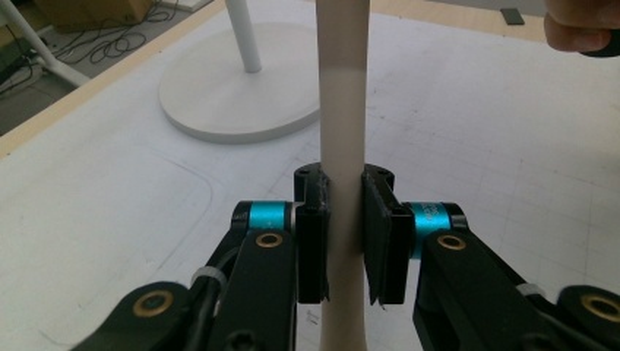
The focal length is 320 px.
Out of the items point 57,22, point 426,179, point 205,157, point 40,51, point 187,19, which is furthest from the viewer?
point 57,22

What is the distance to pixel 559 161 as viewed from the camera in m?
0.253

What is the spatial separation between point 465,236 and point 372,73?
0.301 meters

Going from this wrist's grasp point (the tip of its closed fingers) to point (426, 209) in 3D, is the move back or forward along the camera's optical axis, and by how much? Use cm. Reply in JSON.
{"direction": "back", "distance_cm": 3.0}

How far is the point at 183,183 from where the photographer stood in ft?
0.891

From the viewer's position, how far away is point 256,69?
34.5cm

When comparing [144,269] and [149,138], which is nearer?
[144,269]

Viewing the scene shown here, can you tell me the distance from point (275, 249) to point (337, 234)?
0.035 m

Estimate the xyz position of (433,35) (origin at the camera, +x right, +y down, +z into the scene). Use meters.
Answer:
(0.150, -0.170, 0.385)

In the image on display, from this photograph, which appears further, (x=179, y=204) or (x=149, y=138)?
(x=149, y=138)

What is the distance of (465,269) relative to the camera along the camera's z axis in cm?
6.3

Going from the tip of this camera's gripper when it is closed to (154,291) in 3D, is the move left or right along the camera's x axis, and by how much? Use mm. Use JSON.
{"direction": "left", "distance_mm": 39}

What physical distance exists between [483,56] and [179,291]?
39.5cm

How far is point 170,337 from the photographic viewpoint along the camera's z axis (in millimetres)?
52

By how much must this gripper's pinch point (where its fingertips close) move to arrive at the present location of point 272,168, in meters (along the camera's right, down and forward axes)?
(-0.042, -0.013, 0.160)

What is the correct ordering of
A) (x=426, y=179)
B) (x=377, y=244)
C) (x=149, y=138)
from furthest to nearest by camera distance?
(x=149, y=138) → (x=426, y=179) → (x=377, y=244)

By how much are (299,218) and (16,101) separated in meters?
2.094

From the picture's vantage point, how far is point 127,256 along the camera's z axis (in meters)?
0.233

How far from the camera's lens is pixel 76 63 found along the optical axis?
5.661 ft

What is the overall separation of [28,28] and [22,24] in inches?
1.17

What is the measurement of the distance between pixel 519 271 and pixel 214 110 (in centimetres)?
28.3

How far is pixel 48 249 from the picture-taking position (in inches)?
9.55

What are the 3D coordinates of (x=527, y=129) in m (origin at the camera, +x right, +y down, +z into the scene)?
(0.191, -0.041, 0.277)

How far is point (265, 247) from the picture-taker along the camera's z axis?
6.9cm

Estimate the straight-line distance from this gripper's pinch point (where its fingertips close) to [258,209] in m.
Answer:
0.036

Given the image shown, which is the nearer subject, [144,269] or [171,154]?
[144,269]

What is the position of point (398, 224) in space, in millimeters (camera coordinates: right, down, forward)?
(21, 12, 76)
